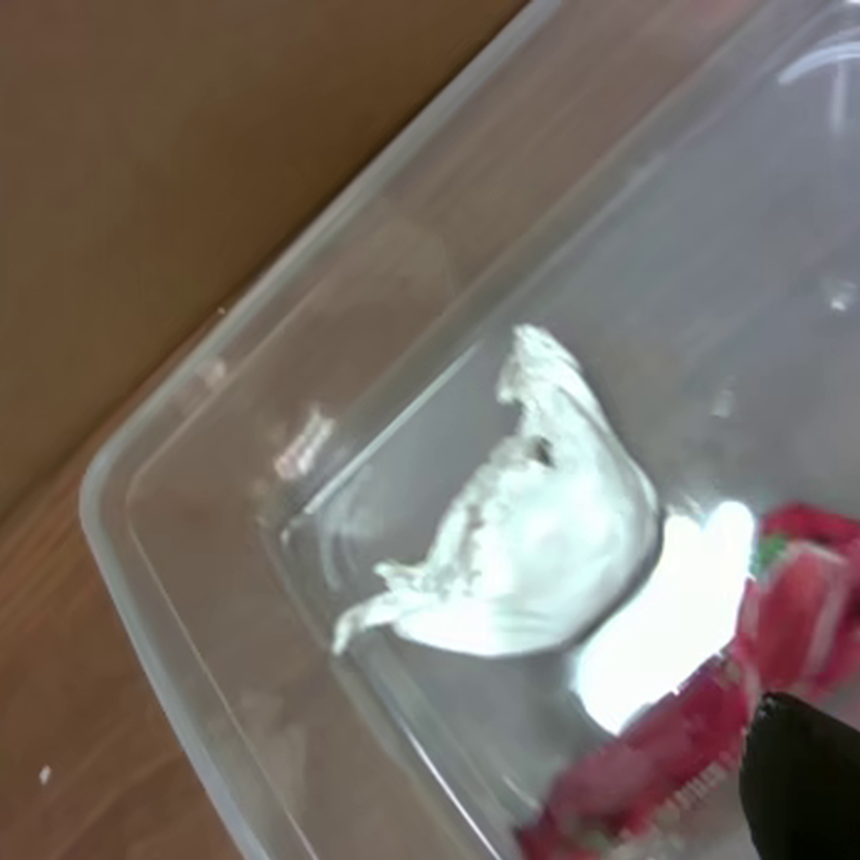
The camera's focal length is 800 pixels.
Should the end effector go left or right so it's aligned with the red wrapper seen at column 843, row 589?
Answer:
I'd say right.
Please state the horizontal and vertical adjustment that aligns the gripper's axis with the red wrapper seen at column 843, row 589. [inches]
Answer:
Move the gripper 5.2 inches to the right and 2.2 inches down.
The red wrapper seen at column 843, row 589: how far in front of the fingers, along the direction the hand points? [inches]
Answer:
4.3 inches along the approach axis.
